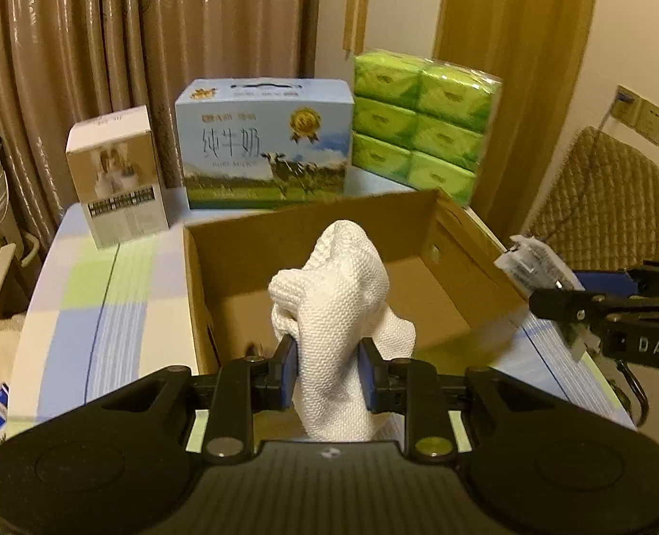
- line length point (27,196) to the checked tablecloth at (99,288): 49 inches
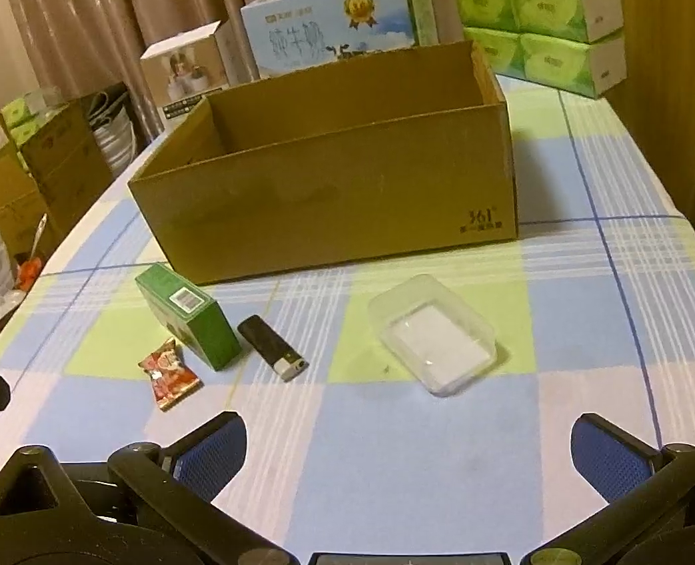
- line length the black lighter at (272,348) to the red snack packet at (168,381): 4 inches
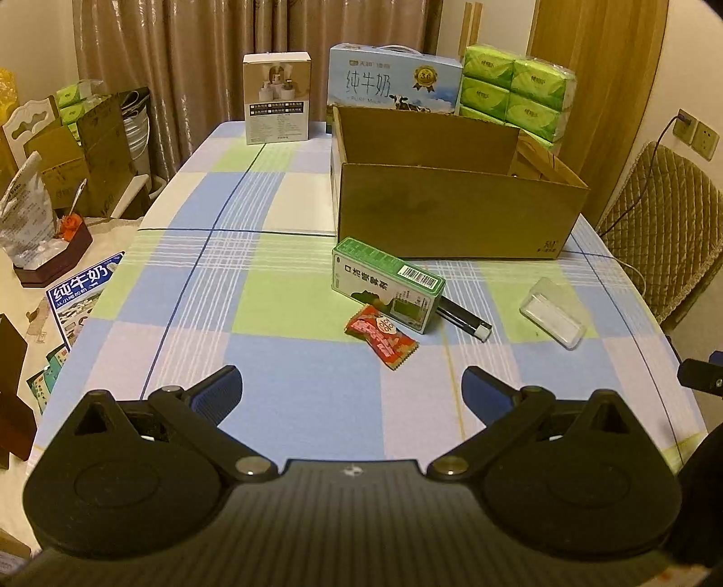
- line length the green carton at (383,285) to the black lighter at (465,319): 4 inches
